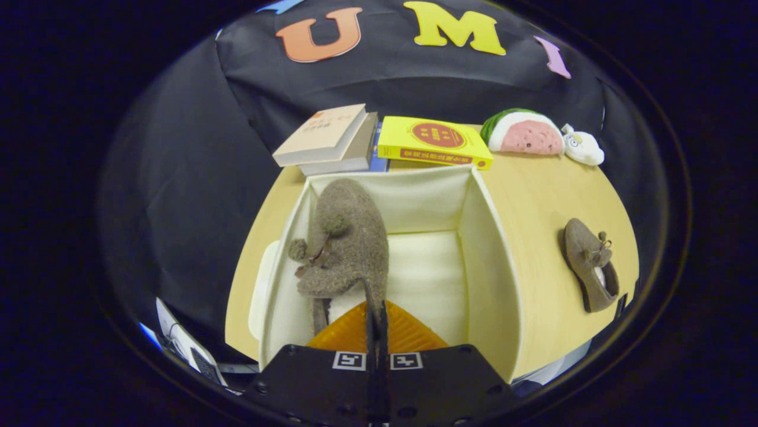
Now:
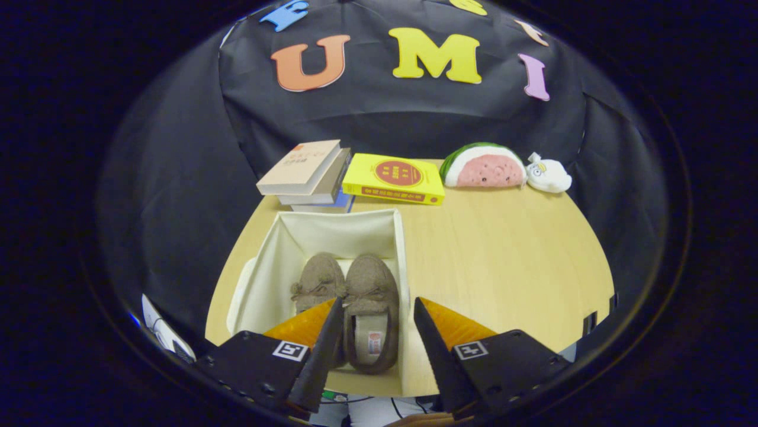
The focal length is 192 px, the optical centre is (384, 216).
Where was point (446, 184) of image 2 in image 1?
[491, 149]
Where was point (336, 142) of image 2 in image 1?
[361, 106]
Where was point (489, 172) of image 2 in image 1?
[533, 138]
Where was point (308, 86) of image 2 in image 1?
[321, 56]
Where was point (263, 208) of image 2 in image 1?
[281, 184]
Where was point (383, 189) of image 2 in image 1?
[425, 151]
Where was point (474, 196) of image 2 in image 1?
[518, 162]
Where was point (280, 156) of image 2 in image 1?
[297, 126]
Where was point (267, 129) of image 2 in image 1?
[279, 102]
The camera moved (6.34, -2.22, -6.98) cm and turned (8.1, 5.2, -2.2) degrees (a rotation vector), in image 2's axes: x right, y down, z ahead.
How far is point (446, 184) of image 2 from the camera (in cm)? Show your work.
Same point in image 1: (491, 149)
Lens distortion: too large to triangulate
Depth: about 55.3 cm
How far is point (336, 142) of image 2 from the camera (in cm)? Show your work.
Same point in image 1: (361, 106)
Lens distortion: too large to triangulate
Depth: about 58.7 cm
